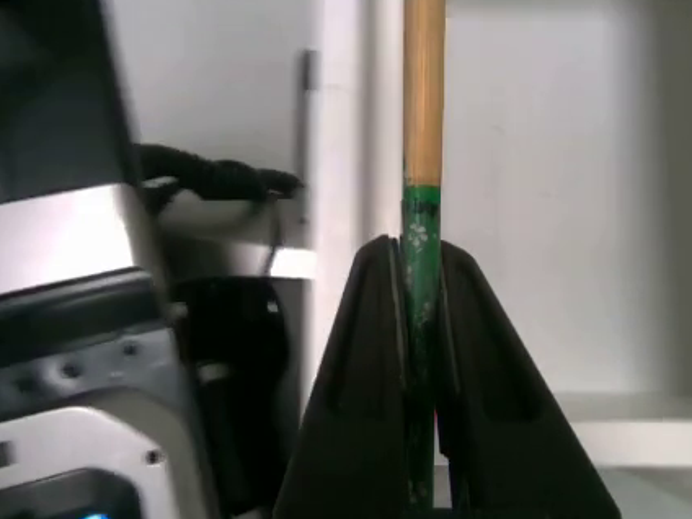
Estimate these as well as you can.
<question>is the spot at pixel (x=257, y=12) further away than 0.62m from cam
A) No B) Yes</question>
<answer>B)</answer>
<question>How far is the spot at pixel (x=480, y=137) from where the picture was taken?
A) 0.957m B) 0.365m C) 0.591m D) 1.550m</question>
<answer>B)</answer>
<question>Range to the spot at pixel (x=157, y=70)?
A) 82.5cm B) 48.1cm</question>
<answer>A)</answer>
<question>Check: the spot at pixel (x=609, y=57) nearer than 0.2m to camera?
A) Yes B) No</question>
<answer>B)</answer>
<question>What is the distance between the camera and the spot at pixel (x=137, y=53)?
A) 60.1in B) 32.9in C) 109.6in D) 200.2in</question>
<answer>B)</answer>
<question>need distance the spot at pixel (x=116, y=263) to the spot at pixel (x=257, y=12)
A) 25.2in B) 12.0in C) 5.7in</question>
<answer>A)</answer>
